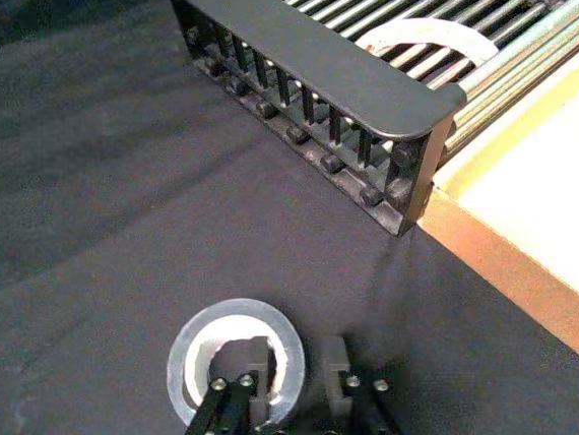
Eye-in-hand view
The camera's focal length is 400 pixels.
Can you tell me which is farther away, point (484,163) or point (337,12)?
Point (337,12), by depth.
depth from camera for point (473,19)
Point (473,19) sits about 30.2 cm away.
Is it the case that point (28,140) lies farther from the camera than point (445,357)? Yes or no?
yes
Tell me how far it is between point (473,19) and point (28,140).
It's about 34.3 cm.
Compute the depth of point (108,236) in camera coordinates.
About 24.0 cm from the camera.
need distance point (337,12) to point (484,163)
Looks like 18.4 cm.
the depth at point (149,396)?
The camera is 18.7 cm from point (149,396).
